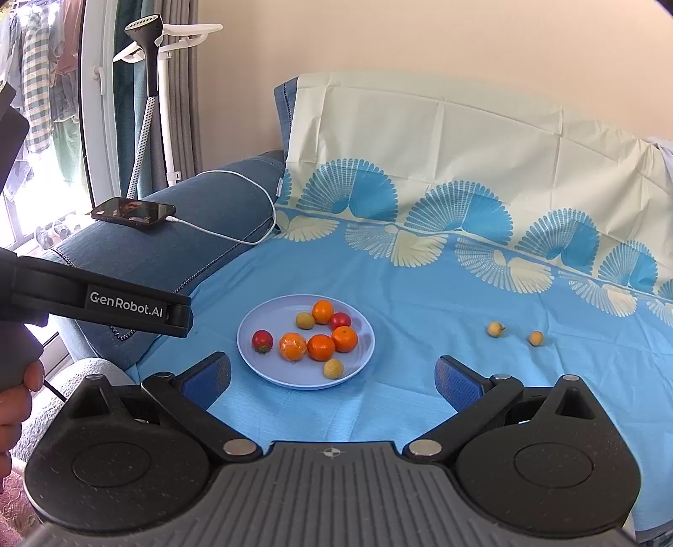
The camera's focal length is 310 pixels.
**Question:** The surface at (x=206, y=173) — depth (millimetres)? Roughly is fine.
**Answer:** 672mm.

**Question:** Estimate, in the real 3D scene, the distance from the surface at (x=397, y=200) to the surface at (x=136, y=241). In millimetres, please. Roughly is fine.
**Answer:** 593mm.

**Question:** Say the depth of the surface at (x=529, y=172). In millimetres, please. Roughly is fine.
**Answer:** 637mm.

**Question:** What's the camera's distance to the surface at (x=427, y=524) (millimetres)? Roughly is fine.
**Answer:** 37mm.

**Question:** Pick the farther one: the surface at (x=136, y=241) or the surface at (x=397, y=200).
**Answer:** The surface at (x=397, y=200).

**Question:** Say the depth of the surface at (x=368, y=384). In millimetres, please. Roughly is fine.
**Answer:** 391mm.

**Question:** Where along the depth axis is the surface at (x=461, y=322), counting from the camera (millimetres)? Roughly is fine.
**Answer:** 510mm.

